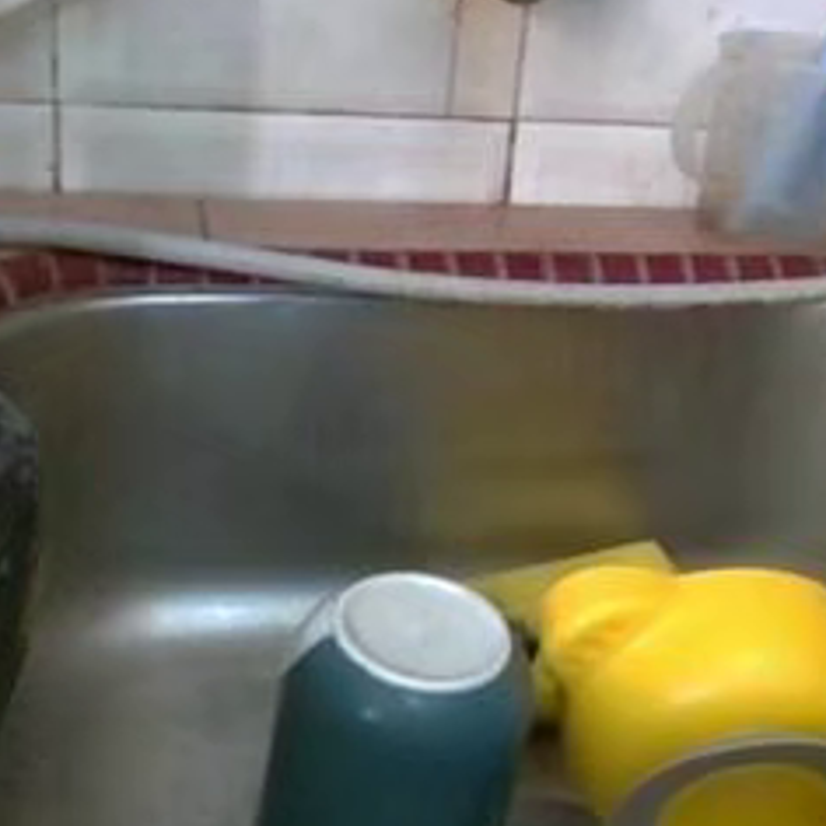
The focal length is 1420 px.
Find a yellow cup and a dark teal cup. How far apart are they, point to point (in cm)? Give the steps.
Yellow cup: at (726, 715), depth ~ 41.3 cm
Dark teal cup: at (383, 754), depth ~ 40.2 cm
Offset in the image plane ~ 10.1 cm
Depth offset = 41.3 - 40.2 = 1.1 cm
Total distance = sqrt(offset in the image plane**2 + depth offset**2) = sqrt(10.1**2 + 1.1**2) = 10.2 cm
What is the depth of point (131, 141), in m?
0.567
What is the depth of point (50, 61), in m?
0.549
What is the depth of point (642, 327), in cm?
54.4
